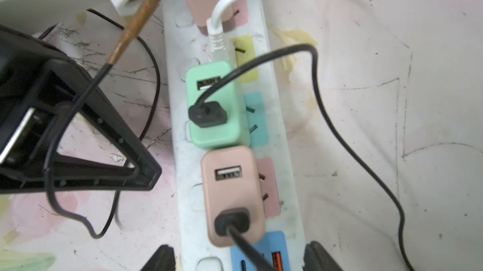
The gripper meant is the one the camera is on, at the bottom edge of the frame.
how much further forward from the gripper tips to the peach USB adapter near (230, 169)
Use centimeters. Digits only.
2
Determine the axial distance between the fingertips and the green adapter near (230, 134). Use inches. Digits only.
1
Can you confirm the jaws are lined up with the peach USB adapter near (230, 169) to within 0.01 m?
No.
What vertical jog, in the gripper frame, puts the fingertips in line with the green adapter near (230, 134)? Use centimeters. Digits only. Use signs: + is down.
-4
